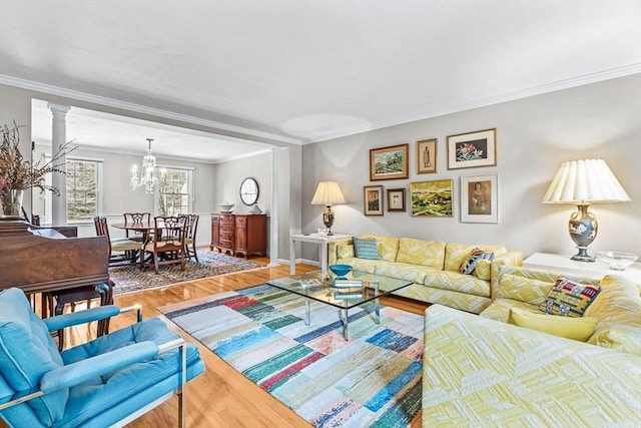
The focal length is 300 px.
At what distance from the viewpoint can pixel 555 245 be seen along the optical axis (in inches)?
129

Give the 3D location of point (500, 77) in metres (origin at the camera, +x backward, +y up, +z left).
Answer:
(-3.09, 1.39, -1.84)

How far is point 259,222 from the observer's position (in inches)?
270

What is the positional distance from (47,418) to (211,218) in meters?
6.91

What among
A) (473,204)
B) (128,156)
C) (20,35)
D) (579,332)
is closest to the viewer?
(579,332)

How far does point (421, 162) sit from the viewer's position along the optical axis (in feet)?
14.0

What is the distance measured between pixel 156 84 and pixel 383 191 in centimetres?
329

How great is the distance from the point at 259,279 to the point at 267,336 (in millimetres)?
2145

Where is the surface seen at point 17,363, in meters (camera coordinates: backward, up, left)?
(-1.06, -0.52, 1.06)

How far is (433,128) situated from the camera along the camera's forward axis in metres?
4.18

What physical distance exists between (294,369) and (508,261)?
89.9 inches

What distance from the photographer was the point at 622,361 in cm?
103

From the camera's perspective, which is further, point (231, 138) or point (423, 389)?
point (231, 138)

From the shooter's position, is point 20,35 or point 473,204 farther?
point 473,204

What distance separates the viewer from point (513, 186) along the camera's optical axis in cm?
354

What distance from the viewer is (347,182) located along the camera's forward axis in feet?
17.1

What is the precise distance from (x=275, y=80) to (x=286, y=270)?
3.28 meters

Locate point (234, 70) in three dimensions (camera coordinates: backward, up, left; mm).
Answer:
(-2891, 1370, 819)

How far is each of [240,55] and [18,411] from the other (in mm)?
2596

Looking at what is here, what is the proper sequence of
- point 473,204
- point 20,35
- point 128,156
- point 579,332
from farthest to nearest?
point 128,156, point 473,204, point 20,35, point 579,332

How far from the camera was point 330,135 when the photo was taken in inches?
213

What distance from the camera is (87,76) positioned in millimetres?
3010

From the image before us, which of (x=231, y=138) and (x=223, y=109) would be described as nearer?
(x=223, y=109)
